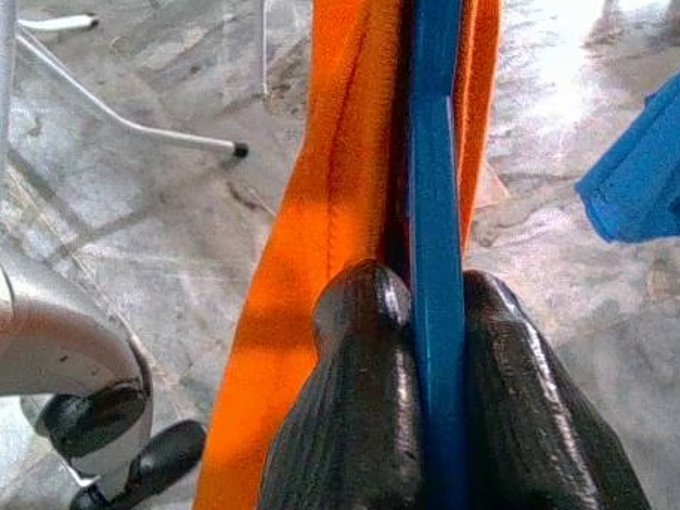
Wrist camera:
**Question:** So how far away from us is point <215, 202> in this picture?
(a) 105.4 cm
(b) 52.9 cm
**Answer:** a

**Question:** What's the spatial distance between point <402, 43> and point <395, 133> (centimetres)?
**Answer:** 1.4 cm

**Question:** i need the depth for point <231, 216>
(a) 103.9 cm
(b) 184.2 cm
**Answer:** a

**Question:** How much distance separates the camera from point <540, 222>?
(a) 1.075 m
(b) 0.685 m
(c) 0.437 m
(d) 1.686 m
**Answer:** a

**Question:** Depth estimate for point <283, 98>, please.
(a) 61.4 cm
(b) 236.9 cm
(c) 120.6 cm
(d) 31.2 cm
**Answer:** c

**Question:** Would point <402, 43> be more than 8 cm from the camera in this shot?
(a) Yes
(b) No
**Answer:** a

